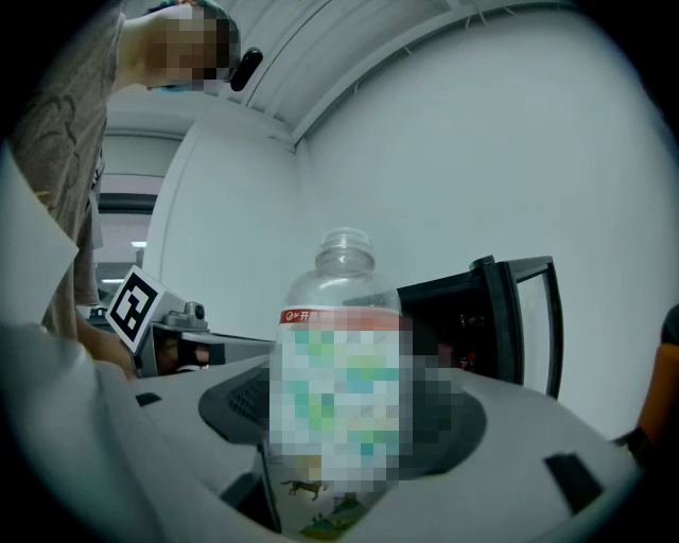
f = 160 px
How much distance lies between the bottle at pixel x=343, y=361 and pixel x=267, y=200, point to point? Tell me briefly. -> A straight line from the bottle at pixel x=343, y=361 to pixel x=267, y=200 would be 126.7 cm long.
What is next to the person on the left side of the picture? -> A card with a black-and-white square marker.
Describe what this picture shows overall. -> A clear plastic container with a partly blurred label stands in the foreground of a pale room, seen through a fisheye lens. A person in patterned clothing is on the left with their face blurred, near a black-and-white square marker. Behind are plain white walls and a dark piece of equipment with an open frame.
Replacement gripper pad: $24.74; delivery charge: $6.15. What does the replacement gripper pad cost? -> The replacement gripper pad costs $24.74.
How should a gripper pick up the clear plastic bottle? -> Gently around its sides, without crushing it.
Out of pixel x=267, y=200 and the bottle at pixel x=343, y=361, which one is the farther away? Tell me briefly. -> Looking at pixel x=267, y=200 and the bottle at pixel x=343, y=361, the one further back is pixel x=267, y=200.
